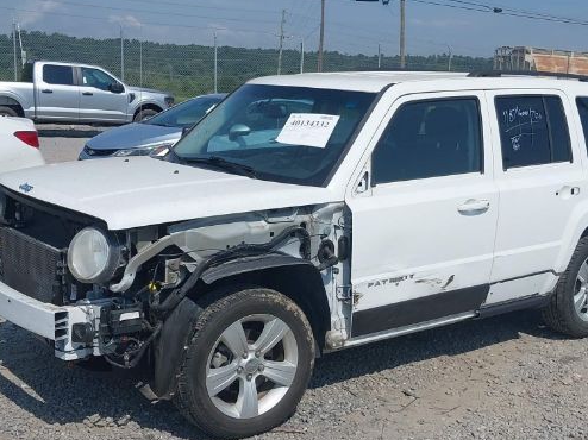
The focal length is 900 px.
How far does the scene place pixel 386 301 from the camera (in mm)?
5161

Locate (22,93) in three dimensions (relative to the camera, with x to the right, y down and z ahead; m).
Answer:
(-6.24, -2.90, 20.88)

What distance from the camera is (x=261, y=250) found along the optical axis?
4.69 meters

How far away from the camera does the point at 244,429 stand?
468 cm

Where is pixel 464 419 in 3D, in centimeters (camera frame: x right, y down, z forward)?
(100, 116, 516)

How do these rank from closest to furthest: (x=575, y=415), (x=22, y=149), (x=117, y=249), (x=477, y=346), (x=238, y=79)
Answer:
1. (x=117, y=249)
2. (x=575, y=415)
3. (x=477, y=346)
4. (x=22, y=149)
5. (x=238, y=79)

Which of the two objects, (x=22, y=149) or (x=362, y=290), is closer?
(x=362, y=290)

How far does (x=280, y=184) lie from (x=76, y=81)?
18.0 metres

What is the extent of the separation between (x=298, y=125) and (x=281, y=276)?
3.53ft

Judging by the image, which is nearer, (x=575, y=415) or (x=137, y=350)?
(x=137, y=350)

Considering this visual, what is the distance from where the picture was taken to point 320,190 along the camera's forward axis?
485 centimetres

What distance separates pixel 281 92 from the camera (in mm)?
5901

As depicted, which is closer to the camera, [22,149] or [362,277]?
[362,277]

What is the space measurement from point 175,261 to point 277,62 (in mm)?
28044

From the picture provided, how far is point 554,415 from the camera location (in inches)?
207

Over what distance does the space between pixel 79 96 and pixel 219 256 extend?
18177mm

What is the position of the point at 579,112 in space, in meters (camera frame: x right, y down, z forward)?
(2.04, -0.77, 6.43)

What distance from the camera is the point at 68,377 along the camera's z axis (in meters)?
5.50

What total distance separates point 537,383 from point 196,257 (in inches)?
102

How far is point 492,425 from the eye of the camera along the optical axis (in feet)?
16.7

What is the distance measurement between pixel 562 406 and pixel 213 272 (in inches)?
95.8

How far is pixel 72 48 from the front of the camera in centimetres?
2790

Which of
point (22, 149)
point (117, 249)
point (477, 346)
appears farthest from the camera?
point (22, 149)
